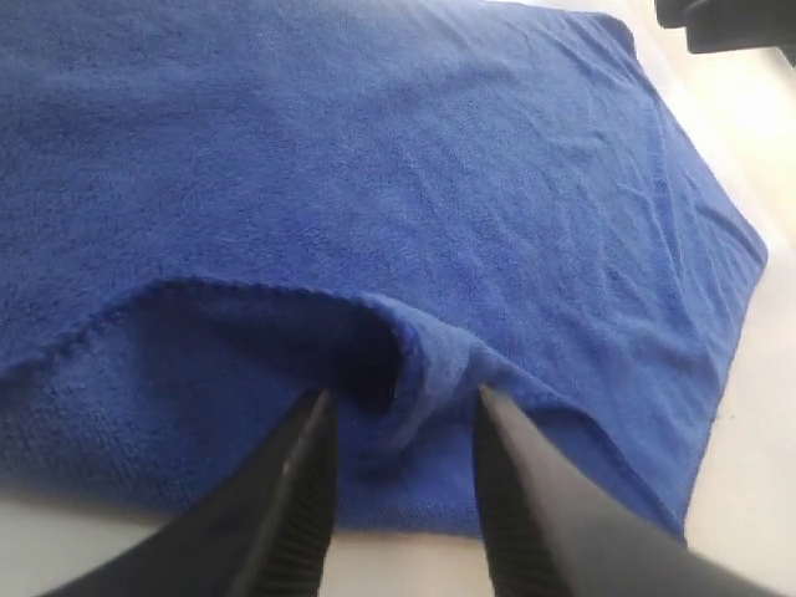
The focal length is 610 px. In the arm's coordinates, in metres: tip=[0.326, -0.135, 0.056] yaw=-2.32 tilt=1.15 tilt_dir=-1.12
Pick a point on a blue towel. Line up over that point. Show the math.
Blue towel: pixel (396, 204)
Where the gripper would land: (290, 489)
Error right in the picture ~ 0.031 m
Error up in the picture ~ 0.111 m
Picture right, in the arm's axes = (cos(yaw), sin(yaw)) = (cos(-2.32), sin(-2.32)) = (-0.681, -0.732)
Picture up, in the arm's axes = (-sin(yaw), cos(yaw)) = (0.732, -0.681)
Move = error right * picture right + error up * picture up = 0.031 * (-0.681, -0.732) + 0.111 * (0.732, -0.681) = (0.060, -0.098) m
Goal = tip + move = (0.326, -0.135) + (0.060, -0.098) = (0.386, -0.233) m
Distance to move = sqrt(0.060**2 + (-0.098)**2) = 0.115 m
Lined up to begin with (within 0.02 m)? 0.115 >= 0.02, so no
